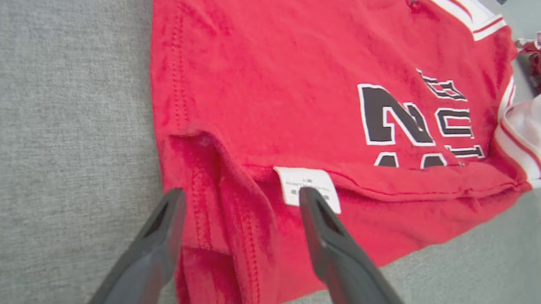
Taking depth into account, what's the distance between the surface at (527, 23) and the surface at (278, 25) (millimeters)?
1377
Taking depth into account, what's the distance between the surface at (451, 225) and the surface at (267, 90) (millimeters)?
163
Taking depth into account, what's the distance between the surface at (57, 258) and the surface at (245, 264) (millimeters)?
75
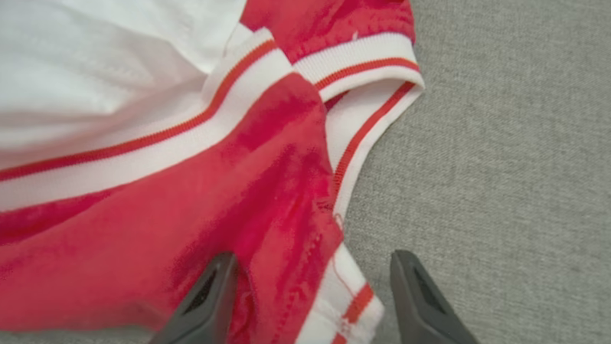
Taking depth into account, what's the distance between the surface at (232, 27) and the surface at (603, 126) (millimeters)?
144
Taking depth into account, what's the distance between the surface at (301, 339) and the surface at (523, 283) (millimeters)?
77
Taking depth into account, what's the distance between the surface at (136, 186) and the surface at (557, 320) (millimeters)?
138
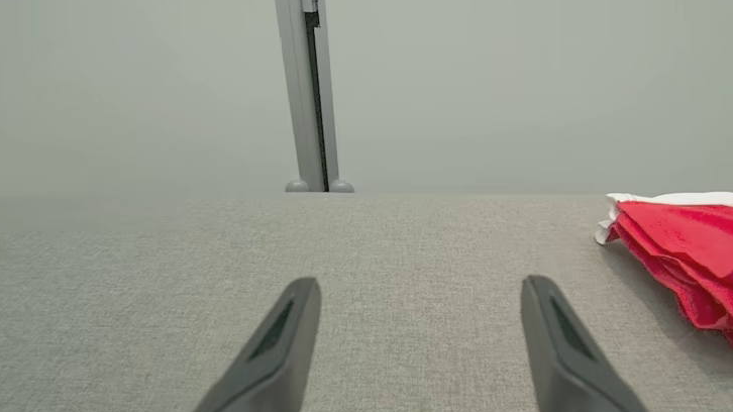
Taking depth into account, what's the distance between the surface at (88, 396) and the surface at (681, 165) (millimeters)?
825
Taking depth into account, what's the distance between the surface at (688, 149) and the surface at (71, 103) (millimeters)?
959
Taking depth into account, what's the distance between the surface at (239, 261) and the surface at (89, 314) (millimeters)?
94
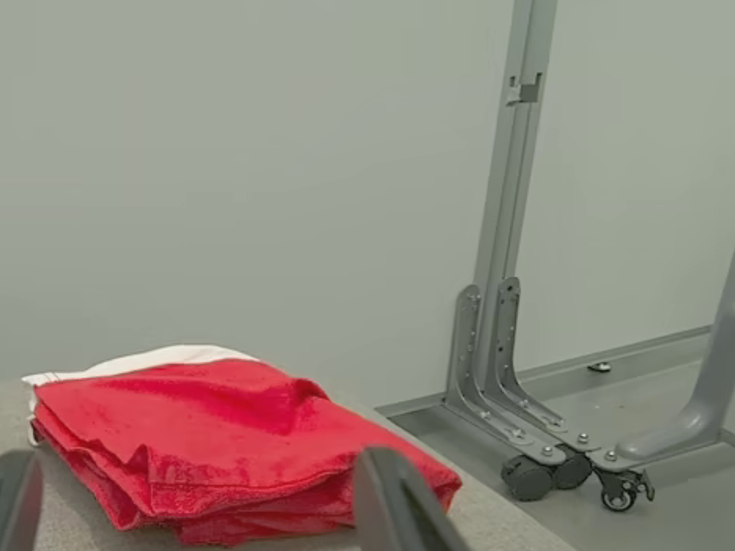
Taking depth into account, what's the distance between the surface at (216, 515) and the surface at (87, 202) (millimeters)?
569
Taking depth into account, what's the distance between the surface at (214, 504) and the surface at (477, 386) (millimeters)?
913
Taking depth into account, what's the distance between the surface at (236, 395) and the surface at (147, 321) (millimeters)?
507
